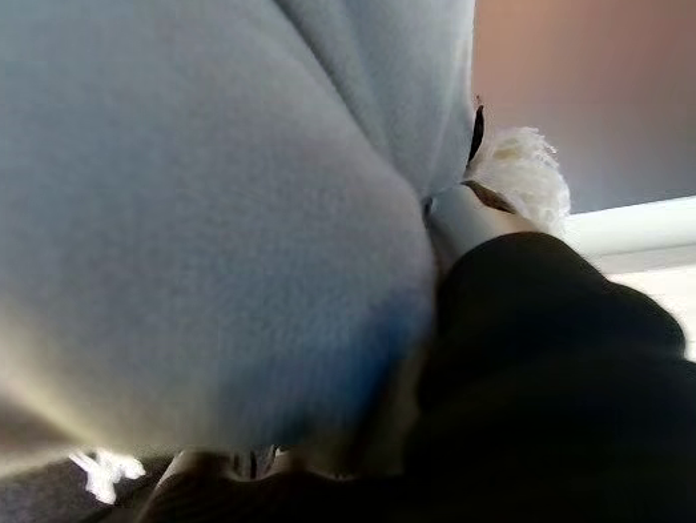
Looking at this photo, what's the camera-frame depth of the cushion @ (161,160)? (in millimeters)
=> Around 55 mm.
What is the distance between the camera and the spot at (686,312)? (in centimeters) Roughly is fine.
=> The spot at (686,312) sits about 117 cm away.
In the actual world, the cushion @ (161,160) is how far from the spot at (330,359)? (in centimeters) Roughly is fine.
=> roughly 4 cm
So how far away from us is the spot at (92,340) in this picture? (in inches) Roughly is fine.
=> The depth is 2 in.
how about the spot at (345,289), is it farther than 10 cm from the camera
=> No
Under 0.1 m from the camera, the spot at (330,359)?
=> Yes
